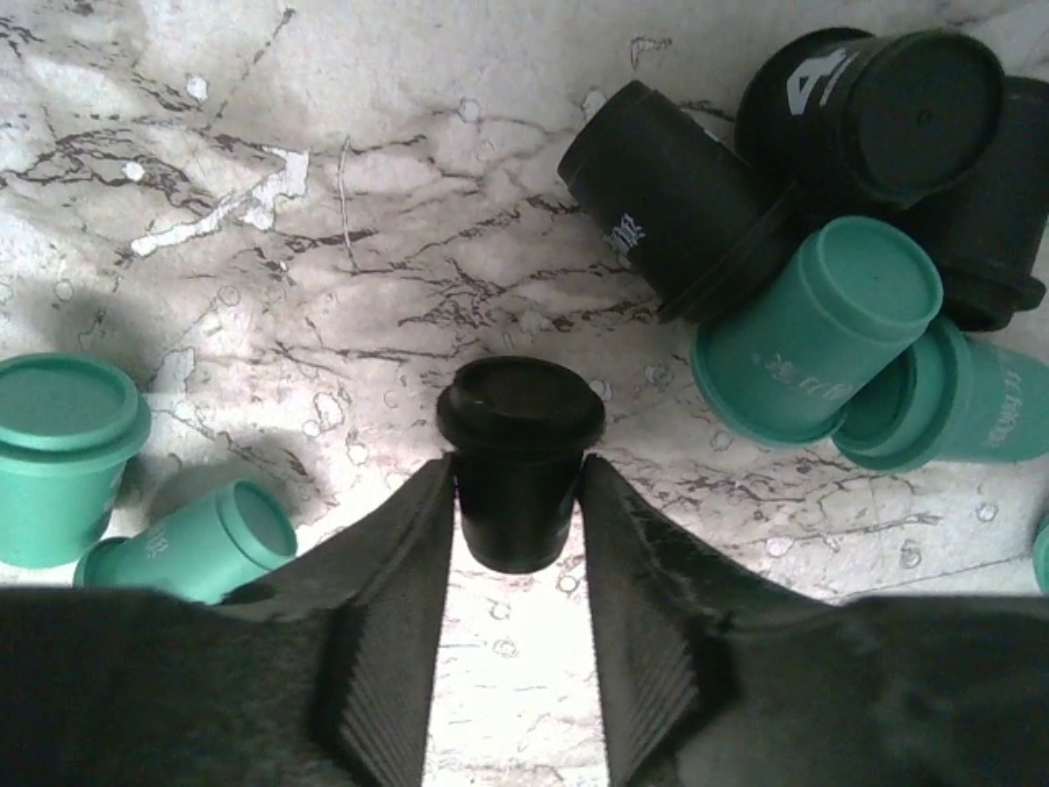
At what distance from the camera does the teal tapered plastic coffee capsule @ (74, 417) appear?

13.5 cm

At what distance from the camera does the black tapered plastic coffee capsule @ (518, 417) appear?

12.7 cm

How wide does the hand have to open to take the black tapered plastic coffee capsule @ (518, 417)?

2.9 cm

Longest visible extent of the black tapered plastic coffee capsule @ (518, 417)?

4.8 cm

